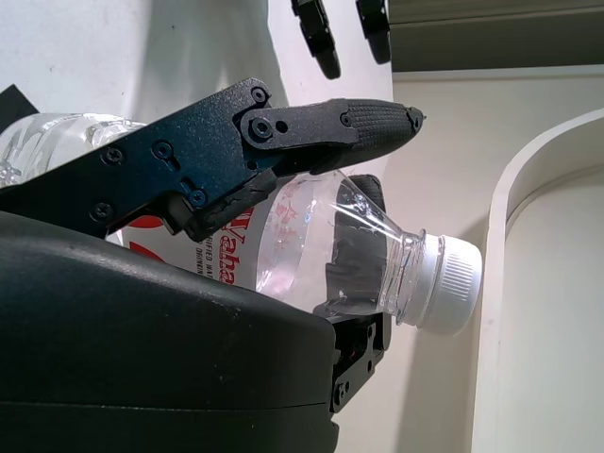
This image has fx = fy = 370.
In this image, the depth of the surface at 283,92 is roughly 40cm.
